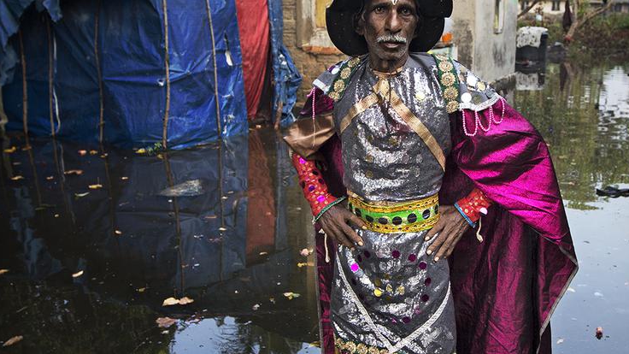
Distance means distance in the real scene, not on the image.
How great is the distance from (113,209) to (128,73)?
10.7 ft

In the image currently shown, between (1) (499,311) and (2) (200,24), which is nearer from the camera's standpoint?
(1) (499,311)

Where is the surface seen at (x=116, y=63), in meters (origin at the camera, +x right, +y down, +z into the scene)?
(-2.77, -1.60, 9.62)

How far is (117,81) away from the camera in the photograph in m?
9.65

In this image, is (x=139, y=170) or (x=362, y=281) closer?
(x=362, y=281)

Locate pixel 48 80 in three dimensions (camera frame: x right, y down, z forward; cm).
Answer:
(-408, -148, 1060)

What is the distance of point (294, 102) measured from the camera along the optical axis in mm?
11844

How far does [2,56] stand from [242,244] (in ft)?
21.4

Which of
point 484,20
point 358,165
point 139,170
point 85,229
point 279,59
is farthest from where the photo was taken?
point 484,20

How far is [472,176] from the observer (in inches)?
96.4

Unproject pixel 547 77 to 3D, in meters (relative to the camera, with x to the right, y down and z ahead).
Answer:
(7.05, -3.02, 19.45)

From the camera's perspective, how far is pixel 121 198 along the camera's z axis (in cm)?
727

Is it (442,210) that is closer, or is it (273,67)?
(442,210)

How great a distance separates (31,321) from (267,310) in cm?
154

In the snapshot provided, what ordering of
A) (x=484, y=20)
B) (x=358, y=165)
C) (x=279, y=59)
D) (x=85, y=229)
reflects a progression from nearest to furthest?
(x=358, y=165) → (x=85, y=229) → (x=279, y=59) → (x=484, y=20)

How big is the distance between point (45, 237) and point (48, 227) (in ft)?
0.89

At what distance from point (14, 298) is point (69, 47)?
20.0 feet

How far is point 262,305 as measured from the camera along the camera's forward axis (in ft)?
15.1

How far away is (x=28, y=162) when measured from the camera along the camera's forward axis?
9.16m

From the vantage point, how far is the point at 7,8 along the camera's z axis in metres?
9.97

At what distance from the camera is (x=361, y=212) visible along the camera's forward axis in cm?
254

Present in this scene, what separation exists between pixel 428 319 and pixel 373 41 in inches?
41.8

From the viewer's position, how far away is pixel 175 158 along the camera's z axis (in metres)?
9.04
